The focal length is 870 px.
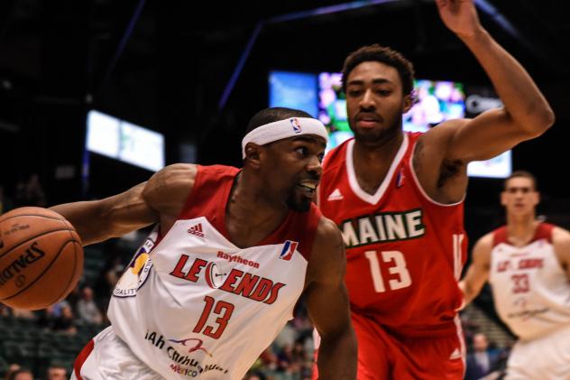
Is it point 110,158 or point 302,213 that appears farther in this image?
point 110,158

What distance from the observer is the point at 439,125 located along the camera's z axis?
4246 millimetres

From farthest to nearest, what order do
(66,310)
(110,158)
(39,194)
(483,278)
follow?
(110,158) → (39,194) → (66,310) → (483,278)

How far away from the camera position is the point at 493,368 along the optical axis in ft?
36.8

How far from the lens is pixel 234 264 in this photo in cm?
363

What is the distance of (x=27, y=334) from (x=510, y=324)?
6.11 m

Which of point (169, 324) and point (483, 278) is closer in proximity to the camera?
point (169, 324)

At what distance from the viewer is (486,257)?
24.3 feet

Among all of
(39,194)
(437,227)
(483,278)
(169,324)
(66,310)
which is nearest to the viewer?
(169,324)

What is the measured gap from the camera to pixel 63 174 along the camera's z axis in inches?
656

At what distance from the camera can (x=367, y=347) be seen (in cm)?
441

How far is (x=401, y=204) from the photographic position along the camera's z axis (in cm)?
426

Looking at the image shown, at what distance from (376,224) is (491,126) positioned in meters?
0.74

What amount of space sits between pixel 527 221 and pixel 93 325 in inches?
278

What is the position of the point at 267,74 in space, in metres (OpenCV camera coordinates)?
(-0.47, -3.07, 23.00)

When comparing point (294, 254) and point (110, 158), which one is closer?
point (294, 254)

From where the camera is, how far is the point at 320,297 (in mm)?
3865

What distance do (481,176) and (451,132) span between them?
18.2m

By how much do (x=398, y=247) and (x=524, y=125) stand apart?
0.88 meters

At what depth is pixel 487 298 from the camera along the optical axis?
22984 millimetres

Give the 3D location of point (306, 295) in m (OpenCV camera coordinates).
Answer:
(0.10, 0.48, 3.93)

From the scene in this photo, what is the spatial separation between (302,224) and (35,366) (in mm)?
7207

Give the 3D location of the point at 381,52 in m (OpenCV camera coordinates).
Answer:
(0.50, -0.71, 4.50)
